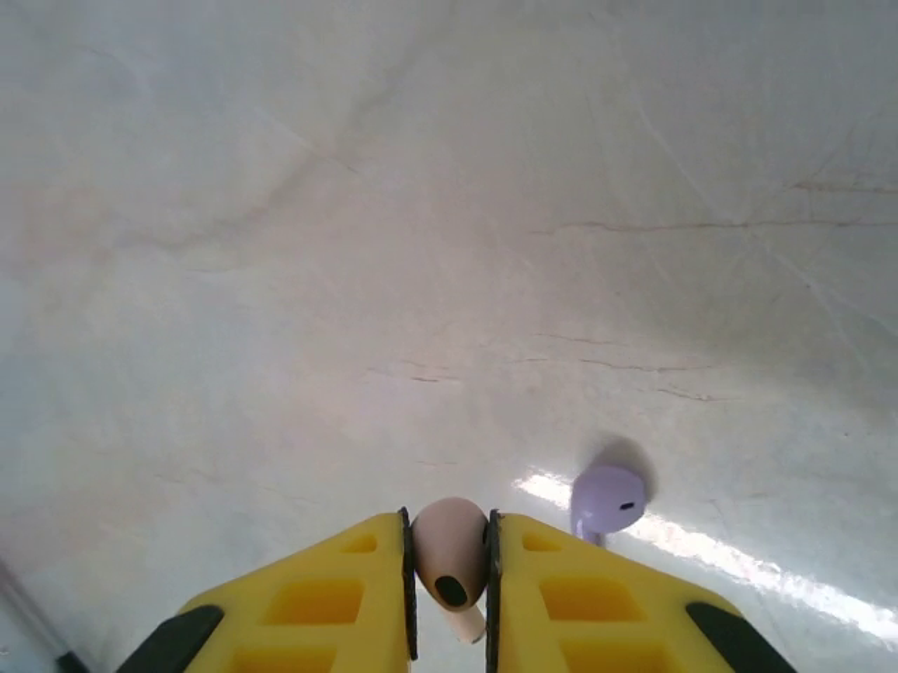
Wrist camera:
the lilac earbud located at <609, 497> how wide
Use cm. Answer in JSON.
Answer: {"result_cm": 1.8}
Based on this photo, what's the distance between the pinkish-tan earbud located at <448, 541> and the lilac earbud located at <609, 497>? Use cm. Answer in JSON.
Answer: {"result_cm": 5.9}
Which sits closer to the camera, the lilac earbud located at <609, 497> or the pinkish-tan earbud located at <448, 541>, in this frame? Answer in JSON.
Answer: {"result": "pinkish-tan earbud"}
